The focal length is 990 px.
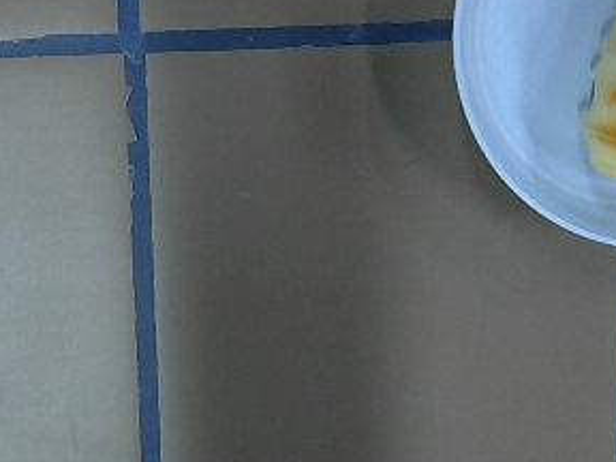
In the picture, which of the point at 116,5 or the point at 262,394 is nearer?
the point at 116,5

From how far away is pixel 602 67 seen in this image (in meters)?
0.47

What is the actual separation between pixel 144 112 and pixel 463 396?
0.695 feet

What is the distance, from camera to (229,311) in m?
0.48

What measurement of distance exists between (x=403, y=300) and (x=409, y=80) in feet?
0.35

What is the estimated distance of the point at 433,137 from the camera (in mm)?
483

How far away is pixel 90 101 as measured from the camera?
0.45 m

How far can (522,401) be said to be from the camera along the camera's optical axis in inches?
20.26

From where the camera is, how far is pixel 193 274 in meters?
0.48

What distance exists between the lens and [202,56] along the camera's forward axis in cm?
45.6

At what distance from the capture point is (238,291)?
481 mm

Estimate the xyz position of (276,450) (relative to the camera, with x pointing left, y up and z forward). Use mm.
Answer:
(16, -109, 499)

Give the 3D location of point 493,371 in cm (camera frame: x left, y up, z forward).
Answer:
(-9.1, -6.9, 50.9)

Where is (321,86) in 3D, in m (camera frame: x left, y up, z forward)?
(-0.006, 0.068, 0.468)

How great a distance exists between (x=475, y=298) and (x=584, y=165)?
0.08 m

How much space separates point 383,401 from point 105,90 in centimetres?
20.5

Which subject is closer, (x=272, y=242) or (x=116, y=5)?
(x=116, y=5)

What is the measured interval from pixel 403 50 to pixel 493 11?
0.04 metres

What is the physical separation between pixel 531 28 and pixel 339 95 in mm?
96

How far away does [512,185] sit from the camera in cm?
46.3
